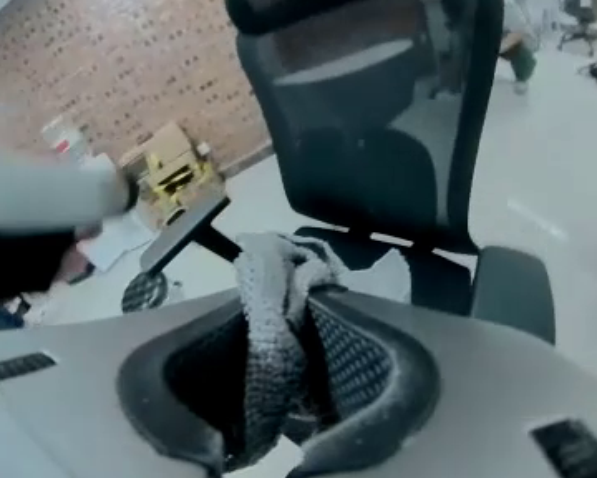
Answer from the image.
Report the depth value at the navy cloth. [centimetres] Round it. I'd need a view that shows the navy cloth, and this one doesn't.
please estimate depth for the spot at (186, 121)
[centimetres] Round it. The spot at (186, 121) sits about 187 centimetres away.
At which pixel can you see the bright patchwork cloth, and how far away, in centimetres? I can't spot any bright patchwork cloth.
Point to the cloth, then give the depth in centimetres. (266, 365), 10 centimetres
